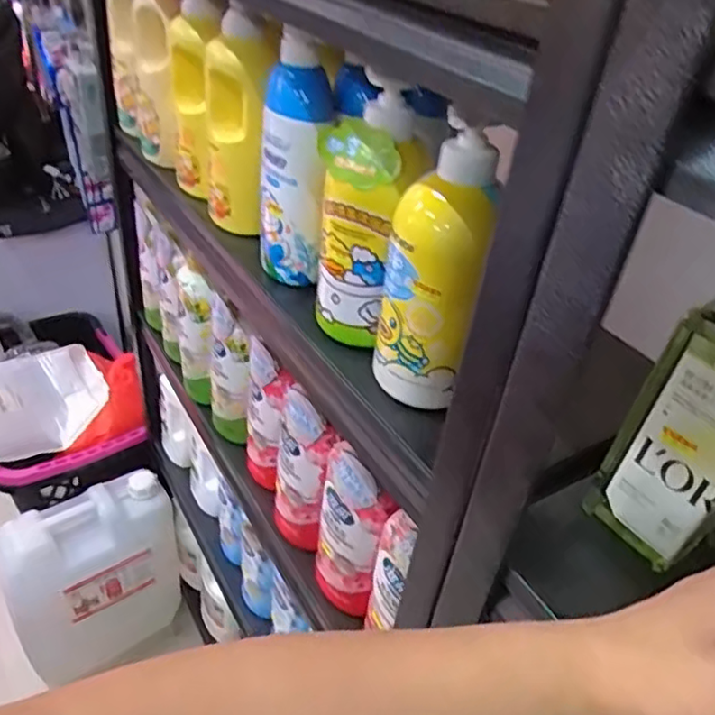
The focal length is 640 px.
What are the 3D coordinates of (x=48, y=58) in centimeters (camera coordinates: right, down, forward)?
(-68.9, -66.7, 141.9)

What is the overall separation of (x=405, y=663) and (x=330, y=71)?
1.636ft

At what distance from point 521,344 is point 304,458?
422mm

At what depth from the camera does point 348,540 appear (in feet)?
2.213

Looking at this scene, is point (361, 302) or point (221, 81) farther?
point (221, 81)

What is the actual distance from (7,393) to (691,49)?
1.509 meters

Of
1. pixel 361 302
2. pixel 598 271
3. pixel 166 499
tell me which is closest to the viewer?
pixel 598 271

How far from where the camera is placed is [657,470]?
0.395 meters

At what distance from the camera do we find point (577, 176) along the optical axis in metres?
0.285

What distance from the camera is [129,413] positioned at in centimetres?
151.3

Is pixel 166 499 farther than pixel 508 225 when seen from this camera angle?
Yes

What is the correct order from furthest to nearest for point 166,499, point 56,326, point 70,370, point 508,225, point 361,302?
point 56,326
point 70,370
point 166,499
point 361,302
point 508,225

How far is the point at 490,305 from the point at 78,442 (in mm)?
1324

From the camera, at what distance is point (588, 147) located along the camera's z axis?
27.7 cm

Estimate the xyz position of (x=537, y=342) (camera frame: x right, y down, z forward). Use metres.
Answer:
(0.093, -0.008, 0.328)

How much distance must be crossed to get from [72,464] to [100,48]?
869 mm

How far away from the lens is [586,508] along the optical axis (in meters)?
0.462

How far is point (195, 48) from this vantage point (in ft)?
2.515

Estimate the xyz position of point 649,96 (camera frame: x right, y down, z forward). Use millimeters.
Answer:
(114, -101, 248)

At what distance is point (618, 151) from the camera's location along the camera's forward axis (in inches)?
10.38

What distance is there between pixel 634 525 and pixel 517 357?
0.162m

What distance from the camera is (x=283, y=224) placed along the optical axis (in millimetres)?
632

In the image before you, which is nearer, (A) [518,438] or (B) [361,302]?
(A) [518,438]
